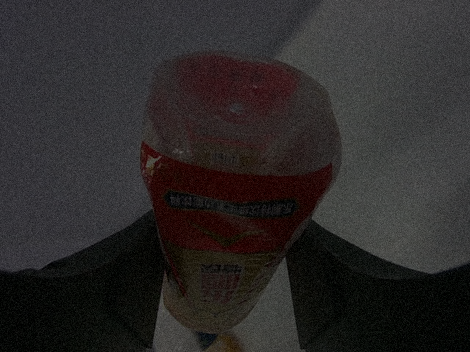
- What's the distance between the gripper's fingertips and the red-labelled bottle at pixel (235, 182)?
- 76 millimeters
